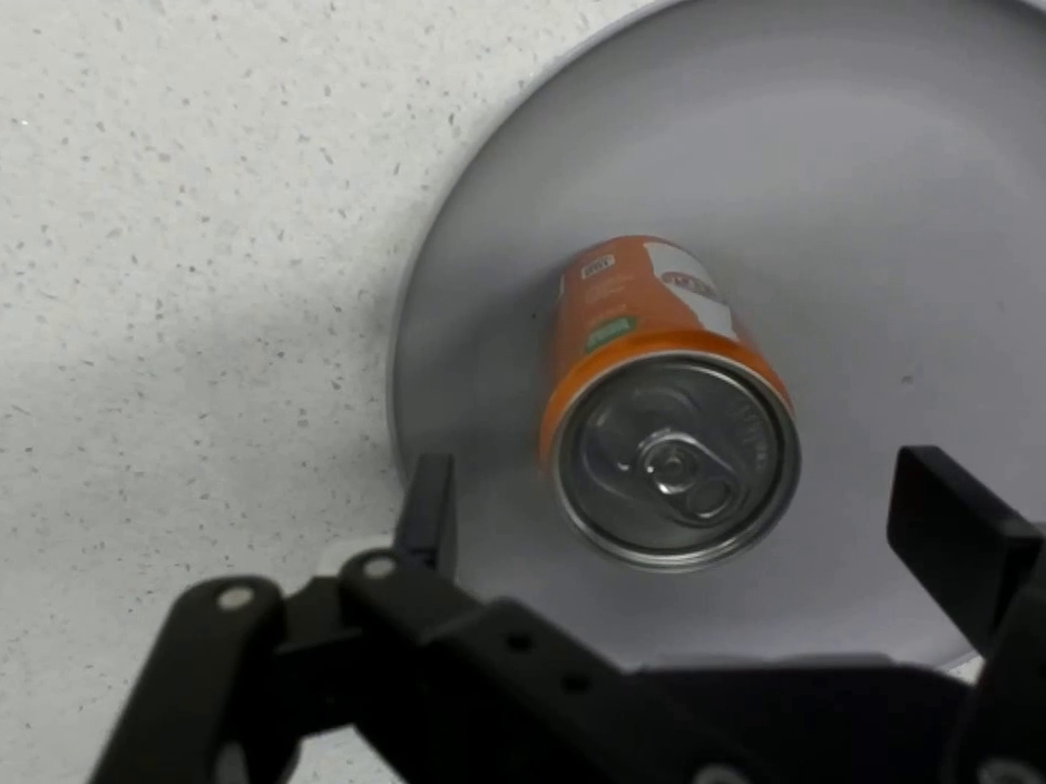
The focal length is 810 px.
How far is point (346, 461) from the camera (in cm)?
29.6
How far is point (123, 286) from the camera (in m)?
0.269
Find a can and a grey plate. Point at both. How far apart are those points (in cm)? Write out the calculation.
Can: at (670, 447), depth: about 17.2 cm
Grey plate: at (907, 159), depth: about 24.8 cm
Difference across the image: about 11.9 cm
Depth difference = 24.8 - 17.2 = 7.6 cm
Total distance = sqrt(difference across the image^2 + depth difference^2) = sqrt(11.9^2 + 7.6^2) = 14.1 cm
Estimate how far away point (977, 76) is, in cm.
23.7
